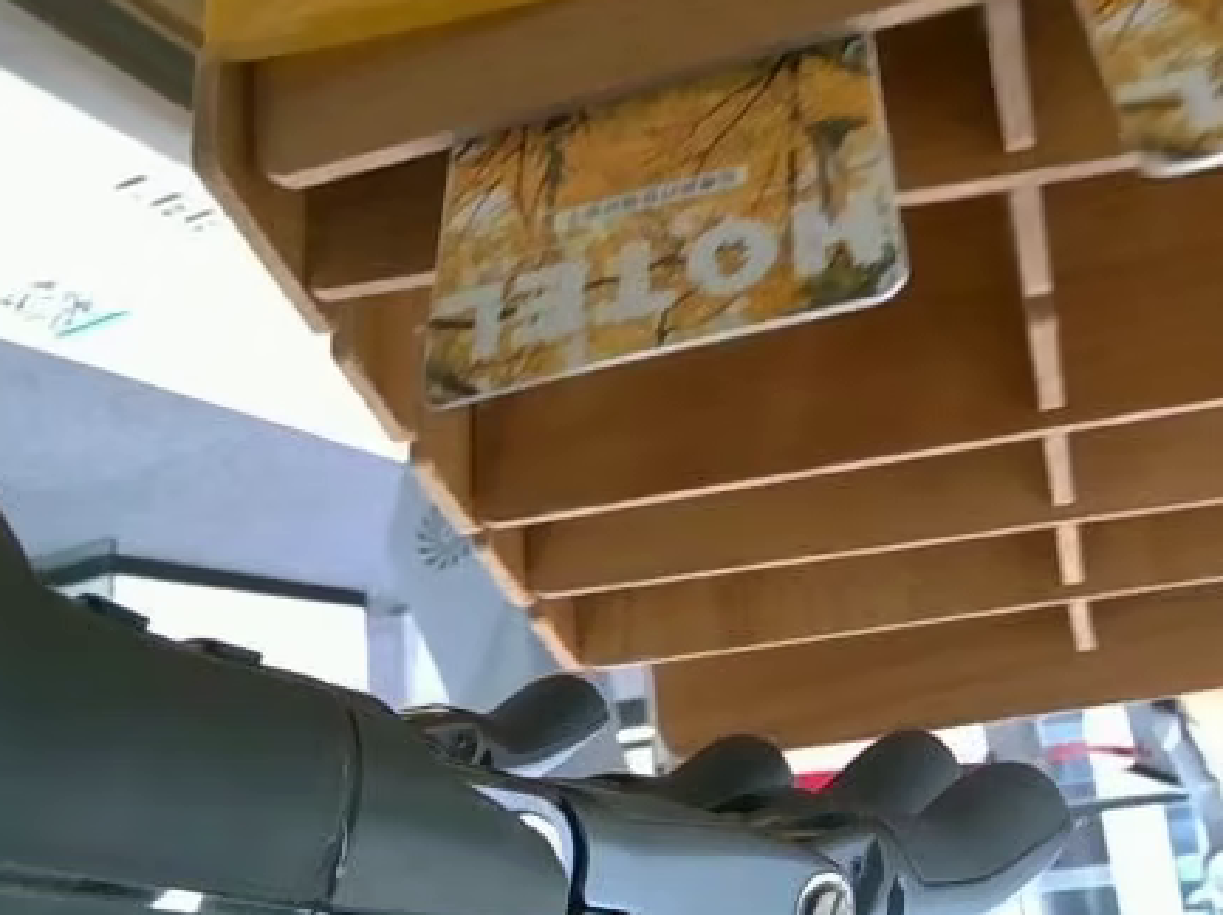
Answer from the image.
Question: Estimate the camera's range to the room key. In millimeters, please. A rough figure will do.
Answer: 138

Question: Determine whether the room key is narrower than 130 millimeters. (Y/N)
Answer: Y.

